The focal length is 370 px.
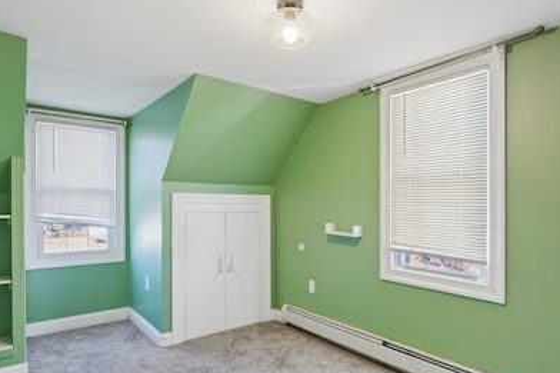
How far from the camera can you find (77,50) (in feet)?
8.64

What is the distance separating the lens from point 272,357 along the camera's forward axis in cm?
321

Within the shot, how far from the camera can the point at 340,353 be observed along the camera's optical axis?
328cm

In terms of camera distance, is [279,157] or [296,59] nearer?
[296,59]

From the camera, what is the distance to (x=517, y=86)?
7.64 ft

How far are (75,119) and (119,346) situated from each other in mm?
2451

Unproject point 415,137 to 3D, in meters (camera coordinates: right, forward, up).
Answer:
(1.08, 2.93, 0.38)

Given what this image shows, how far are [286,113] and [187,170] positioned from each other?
1143 mm

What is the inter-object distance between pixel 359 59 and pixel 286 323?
2896 millimetres

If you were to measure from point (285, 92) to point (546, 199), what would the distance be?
89.5 inches

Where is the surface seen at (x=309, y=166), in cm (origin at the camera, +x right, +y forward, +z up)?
(32, 398, 20)

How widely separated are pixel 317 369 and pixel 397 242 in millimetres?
1254

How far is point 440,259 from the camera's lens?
275cm

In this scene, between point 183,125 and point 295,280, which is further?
point 295,280

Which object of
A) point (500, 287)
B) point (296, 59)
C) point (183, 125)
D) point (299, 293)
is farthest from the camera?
point (299, 293)

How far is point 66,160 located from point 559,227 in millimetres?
4480

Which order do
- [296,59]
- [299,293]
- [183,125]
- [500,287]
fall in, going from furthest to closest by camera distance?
[299,293]
[183,125]
[296,59]
[500,287]

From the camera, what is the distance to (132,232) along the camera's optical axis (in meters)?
4.29

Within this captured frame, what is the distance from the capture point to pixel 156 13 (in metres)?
2.12

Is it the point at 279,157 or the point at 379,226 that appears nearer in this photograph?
the point at 379,226

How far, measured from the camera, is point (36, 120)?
3972mm

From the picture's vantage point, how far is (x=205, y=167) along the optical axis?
12.5 feet

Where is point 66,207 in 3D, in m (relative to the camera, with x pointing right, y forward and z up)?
(-2.32, 4.09, -0.25)
